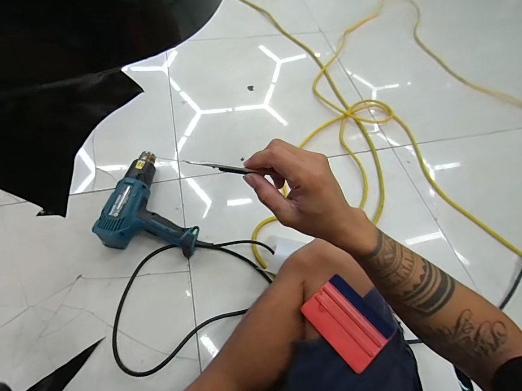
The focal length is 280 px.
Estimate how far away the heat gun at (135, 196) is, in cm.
61.1
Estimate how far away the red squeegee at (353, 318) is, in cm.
36.2
